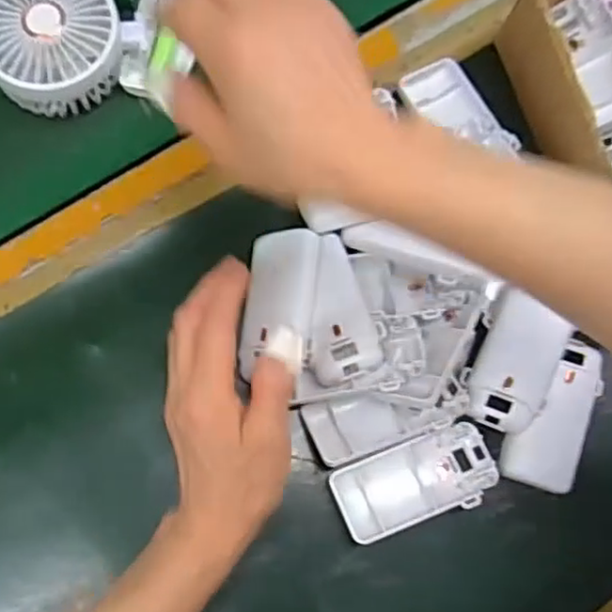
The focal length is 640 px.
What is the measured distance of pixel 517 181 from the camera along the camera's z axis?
0.27m

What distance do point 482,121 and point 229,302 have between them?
0.22 meters

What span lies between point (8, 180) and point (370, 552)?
359 mm

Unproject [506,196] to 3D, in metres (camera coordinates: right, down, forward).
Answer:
(0.077, -0.039, 0.272)

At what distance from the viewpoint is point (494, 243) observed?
0.911 feet

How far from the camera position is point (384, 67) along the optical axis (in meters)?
0.46

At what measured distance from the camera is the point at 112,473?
0.37 metres

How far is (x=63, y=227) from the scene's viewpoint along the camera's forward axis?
1.340 feet

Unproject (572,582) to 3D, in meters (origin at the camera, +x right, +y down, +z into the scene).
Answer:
(0.160, 0.172, 0.381)

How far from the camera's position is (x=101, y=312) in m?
0.39

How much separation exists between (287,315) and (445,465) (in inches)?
5.26

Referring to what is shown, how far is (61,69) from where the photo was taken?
40.5 centimetres

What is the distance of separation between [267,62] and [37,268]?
21.4 cm

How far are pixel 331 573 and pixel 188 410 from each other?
0.15 meters

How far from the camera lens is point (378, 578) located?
0.37 m

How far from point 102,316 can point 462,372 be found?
227mm

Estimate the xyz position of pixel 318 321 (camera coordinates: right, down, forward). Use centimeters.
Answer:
(0.4, 1.3, 37.4)

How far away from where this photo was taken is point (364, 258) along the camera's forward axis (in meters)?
0.41
